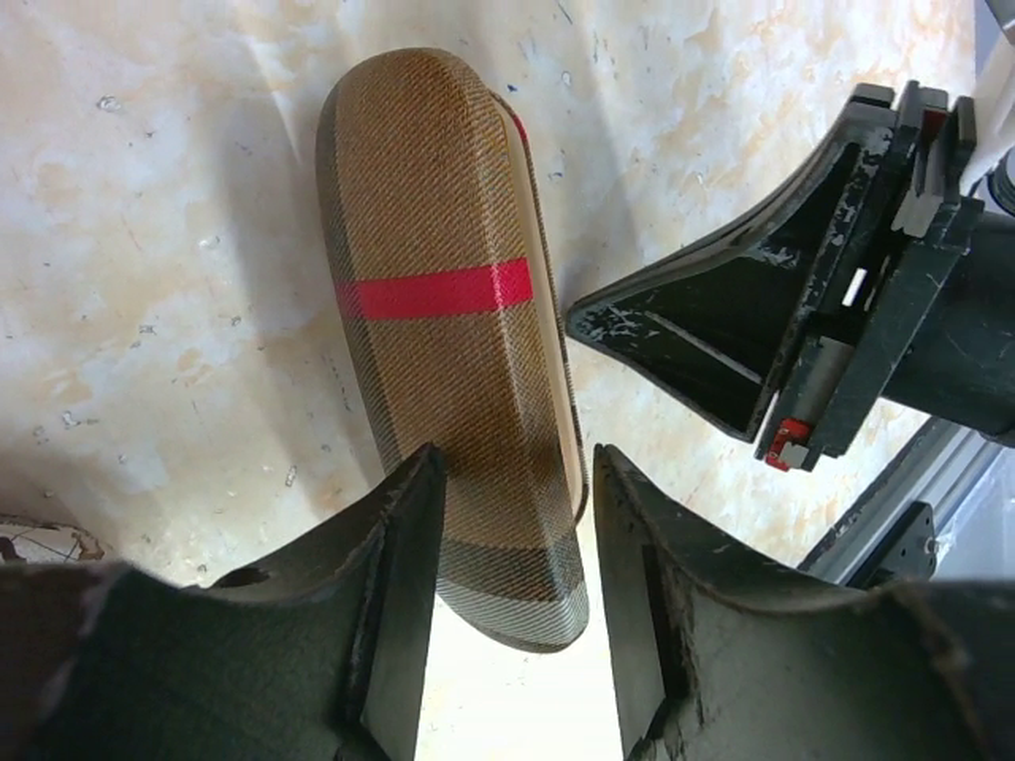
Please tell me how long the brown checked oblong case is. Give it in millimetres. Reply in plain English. It's 140 mm long.
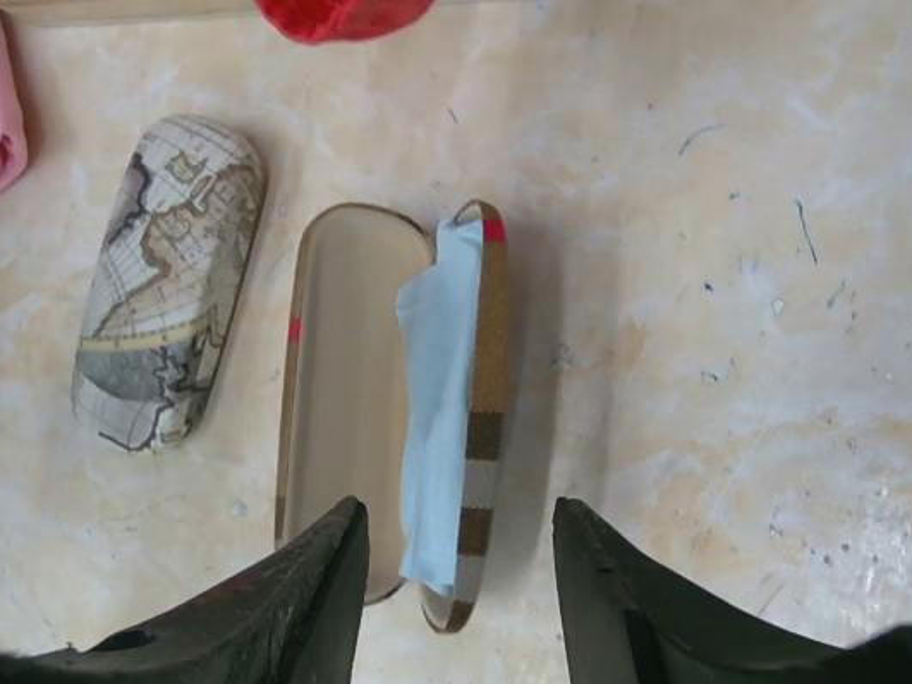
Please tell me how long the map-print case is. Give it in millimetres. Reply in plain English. It's 153 mm long.
